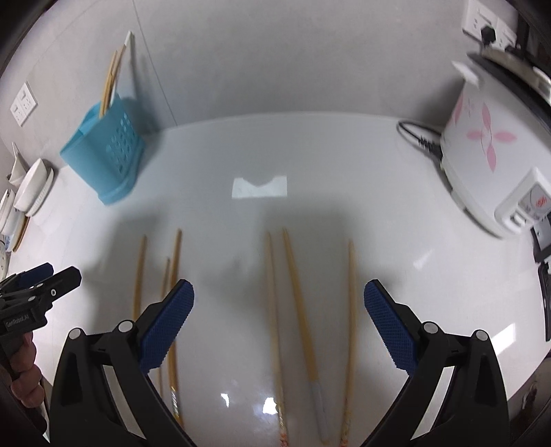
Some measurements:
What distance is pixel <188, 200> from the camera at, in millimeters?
about 259mm
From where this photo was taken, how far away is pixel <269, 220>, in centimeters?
about 23.8cm
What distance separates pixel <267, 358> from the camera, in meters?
about 0.167m
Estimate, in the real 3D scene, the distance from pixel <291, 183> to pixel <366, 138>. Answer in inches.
about 6.2in
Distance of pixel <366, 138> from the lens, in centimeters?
about 30.2cm
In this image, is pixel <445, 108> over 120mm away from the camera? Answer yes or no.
yes
